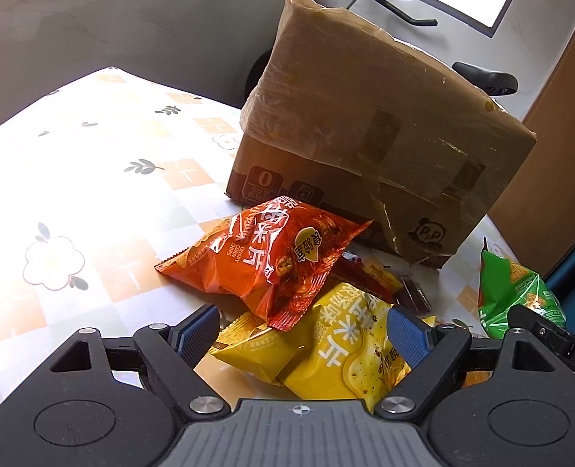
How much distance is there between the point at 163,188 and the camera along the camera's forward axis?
1.044ft

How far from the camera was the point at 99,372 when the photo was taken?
0.221ft

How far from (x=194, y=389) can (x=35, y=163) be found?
0.339m

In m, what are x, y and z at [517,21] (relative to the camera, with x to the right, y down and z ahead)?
(0.918, -0.870, 0.862)

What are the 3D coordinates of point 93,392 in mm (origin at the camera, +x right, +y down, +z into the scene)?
(-46, 36, 59)

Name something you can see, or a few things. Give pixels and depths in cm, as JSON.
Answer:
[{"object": "box", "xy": [378, 135], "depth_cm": 27.5}]

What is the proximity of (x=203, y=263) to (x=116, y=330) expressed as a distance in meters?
0.078

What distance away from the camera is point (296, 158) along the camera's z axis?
30.0cm

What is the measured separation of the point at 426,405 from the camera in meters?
0.060

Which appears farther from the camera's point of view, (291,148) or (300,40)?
(291,148)

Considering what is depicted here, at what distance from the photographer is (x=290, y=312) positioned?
18.7 cm

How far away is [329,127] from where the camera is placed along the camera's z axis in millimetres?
275

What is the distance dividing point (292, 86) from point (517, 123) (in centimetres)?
21.9

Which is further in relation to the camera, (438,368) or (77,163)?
(77,163)

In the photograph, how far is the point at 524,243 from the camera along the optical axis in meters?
0.674

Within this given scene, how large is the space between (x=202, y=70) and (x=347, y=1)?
2.244ft

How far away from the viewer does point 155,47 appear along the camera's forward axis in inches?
40.45

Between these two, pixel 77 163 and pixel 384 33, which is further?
pixel 77 163
